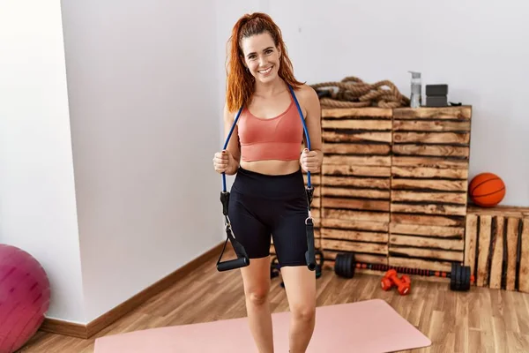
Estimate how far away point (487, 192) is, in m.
3.439
